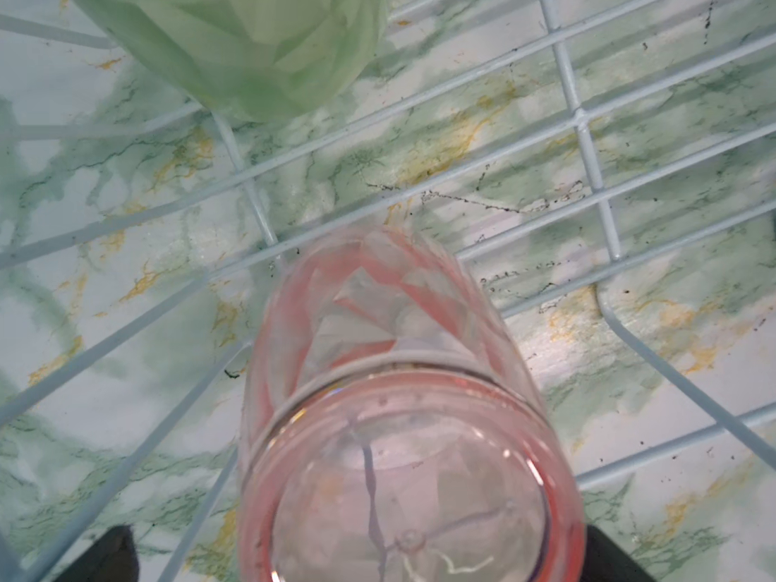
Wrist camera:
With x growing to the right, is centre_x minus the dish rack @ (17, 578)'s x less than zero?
no
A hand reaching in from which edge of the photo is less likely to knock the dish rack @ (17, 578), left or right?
right
